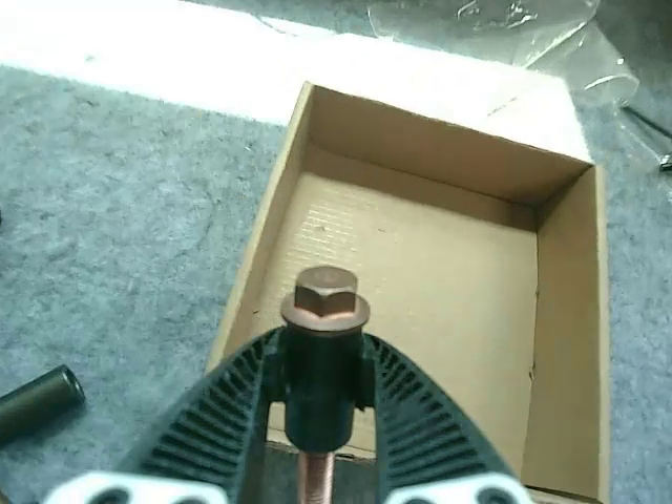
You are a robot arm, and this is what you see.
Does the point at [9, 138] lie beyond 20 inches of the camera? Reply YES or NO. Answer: NO
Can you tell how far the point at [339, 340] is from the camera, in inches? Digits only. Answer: 4.2
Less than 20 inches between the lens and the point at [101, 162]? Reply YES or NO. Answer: YES
